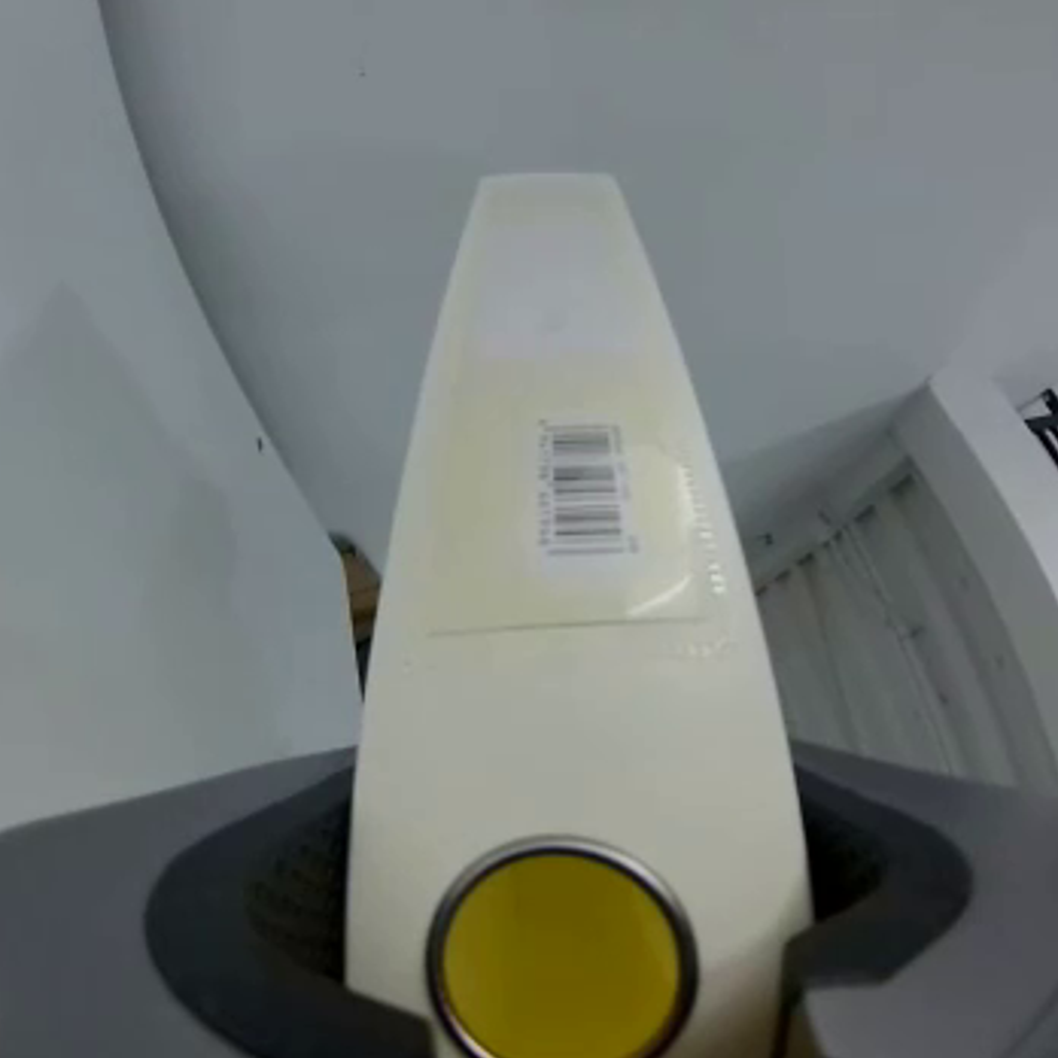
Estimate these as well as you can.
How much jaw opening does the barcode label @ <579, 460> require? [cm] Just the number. 2
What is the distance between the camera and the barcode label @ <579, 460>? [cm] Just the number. 11
